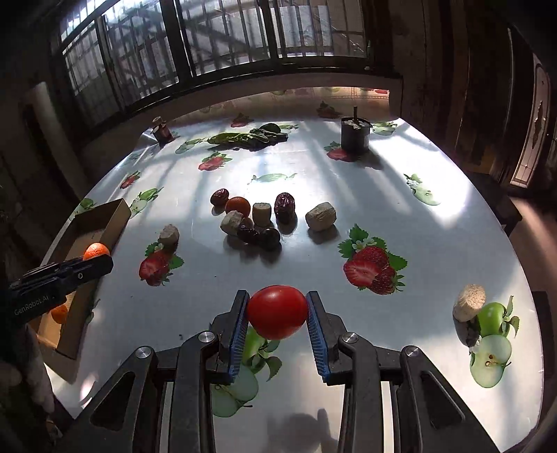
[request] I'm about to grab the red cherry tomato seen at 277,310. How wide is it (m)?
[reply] ~0.031 metres
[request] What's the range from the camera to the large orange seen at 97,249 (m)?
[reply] ~0.163 metres
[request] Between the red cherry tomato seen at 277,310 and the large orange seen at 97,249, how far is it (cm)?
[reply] ~19.5 centimetres
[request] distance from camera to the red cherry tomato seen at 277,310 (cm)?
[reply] ~10.0 centimetres
